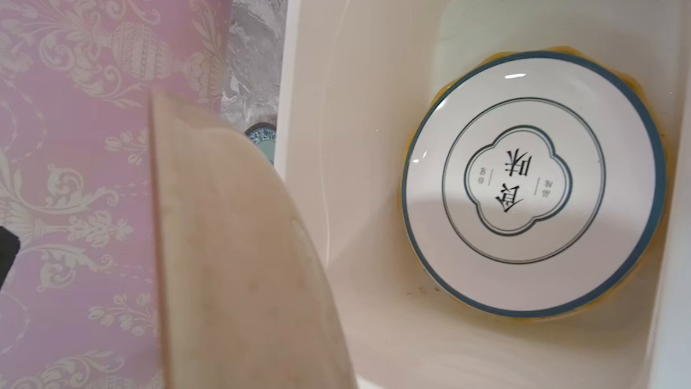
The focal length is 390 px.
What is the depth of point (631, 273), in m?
0.244
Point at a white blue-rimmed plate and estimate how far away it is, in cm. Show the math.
Position in the image: (536, 160)
Edge pixels: (422, 122), (645, 247)
Size in pixels = √((645 − 422)² + (247 − 122)²) = 256 px
Physical size ≈ 18.1 cm
Distance = focal length × physical size ÷ size in pixels = 390 × 18.1 ÷ 256 = 27.6 cm
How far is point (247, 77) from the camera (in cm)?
62.0
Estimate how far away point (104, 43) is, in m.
0.600
